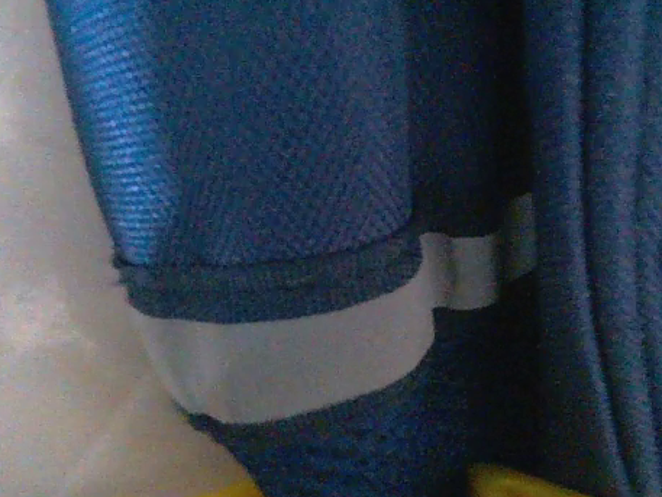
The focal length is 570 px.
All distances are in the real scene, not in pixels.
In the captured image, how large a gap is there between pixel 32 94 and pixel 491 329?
0.244ft

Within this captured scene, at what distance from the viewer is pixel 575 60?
6.8 centimetres

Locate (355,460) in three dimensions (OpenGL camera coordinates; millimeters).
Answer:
(3, -26, -69)

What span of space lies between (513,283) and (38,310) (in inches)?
2.75

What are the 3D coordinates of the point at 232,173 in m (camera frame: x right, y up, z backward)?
(-0.010, 0.008, -0.063)

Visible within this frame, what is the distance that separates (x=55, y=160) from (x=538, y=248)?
67 mm

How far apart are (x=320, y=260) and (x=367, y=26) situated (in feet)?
0.09

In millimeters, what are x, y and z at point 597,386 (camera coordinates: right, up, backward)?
(37, -19, -76)

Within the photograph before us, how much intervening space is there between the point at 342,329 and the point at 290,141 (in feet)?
0.07

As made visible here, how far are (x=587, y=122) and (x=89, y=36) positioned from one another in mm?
59

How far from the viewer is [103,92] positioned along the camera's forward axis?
6.4 cm

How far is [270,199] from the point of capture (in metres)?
0.06

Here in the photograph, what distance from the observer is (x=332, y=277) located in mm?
66

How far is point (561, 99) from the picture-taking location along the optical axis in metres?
0.07

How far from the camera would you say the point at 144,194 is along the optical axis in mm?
66

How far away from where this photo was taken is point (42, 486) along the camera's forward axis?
8.1 cm

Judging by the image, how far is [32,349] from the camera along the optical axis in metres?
0.08

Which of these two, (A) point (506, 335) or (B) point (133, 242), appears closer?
(B) point (133, 242)

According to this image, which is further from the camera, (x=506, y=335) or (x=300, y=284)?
(x=506, y=335)

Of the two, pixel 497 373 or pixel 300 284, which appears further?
pixel 497 373

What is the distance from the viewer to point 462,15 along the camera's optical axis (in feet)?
0.26
